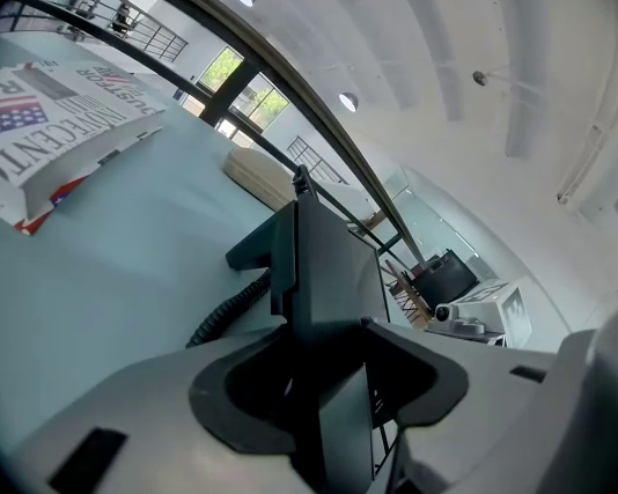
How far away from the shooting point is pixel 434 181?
2.671 metres

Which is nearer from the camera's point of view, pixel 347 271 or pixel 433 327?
pixel 347 271

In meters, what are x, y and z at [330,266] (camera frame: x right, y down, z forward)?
(0.013, 0.012, 0.108)

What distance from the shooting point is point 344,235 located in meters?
0.123

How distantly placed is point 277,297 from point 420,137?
4.524 m

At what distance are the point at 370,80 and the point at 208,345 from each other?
5.401m

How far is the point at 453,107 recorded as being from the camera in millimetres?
2154

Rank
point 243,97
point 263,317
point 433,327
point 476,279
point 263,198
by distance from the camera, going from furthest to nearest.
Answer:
point 243,97 → point 476,279 → point 263,198 → point 433,327 → point 263,317

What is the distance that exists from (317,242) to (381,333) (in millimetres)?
65

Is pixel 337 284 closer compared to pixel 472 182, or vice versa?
pixel 337 284

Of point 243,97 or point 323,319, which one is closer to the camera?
point 323,319

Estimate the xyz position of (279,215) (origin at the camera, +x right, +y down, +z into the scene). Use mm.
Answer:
(-20, -21, 118)

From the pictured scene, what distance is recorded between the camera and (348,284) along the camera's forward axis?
0.370 ft

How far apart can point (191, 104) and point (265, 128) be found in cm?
270.3

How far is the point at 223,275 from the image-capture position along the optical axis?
0.478 ft

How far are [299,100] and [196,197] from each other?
0.501m

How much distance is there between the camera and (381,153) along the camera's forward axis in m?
3.600

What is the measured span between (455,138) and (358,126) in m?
2.684

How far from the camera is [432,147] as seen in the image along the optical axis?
9.159ft

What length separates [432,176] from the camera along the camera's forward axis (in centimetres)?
271.3

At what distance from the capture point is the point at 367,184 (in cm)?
81.3

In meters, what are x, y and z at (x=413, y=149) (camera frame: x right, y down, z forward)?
(2.225, -2.104, 3.068)

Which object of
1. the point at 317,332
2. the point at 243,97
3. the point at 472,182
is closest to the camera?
the point at 317,332
